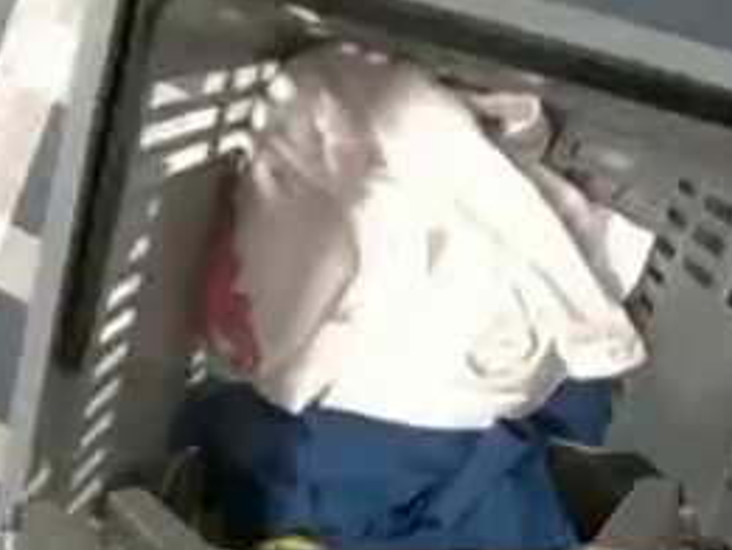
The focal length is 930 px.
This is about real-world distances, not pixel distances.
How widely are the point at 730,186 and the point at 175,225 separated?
23.8 cm

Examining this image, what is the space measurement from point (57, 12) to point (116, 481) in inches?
9.72

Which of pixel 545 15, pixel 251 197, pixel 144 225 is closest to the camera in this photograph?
pixel 545 15

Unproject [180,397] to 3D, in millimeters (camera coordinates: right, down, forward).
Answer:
(-95, 62, 470)

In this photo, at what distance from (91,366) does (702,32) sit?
333mm

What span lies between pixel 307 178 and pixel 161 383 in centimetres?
11.7

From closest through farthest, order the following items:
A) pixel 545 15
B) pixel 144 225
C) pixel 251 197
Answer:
pixel 545 15, pixel 144 225, pixel 251 197

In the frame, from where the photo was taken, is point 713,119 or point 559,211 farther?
point 559,211

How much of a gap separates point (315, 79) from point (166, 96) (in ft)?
0.37

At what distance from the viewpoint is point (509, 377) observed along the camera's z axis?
0.43 metres

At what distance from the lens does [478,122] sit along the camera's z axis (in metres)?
0.42

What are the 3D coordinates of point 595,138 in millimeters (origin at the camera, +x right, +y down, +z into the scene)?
(116, -69, 470)

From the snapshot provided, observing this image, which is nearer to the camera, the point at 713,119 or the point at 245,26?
the point at 713,119

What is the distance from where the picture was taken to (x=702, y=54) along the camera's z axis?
257 mm

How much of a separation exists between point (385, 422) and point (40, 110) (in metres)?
0.25

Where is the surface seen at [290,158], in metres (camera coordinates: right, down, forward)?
(-0.035, -0.054, 0.427)

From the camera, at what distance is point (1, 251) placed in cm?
52.2

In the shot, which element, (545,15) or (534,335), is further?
(534,335)

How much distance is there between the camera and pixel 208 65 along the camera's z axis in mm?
354

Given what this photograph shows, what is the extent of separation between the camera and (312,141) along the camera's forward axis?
0.43m

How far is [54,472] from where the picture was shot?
0.34m

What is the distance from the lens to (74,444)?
1.137 ft

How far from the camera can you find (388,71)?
42.1 cm
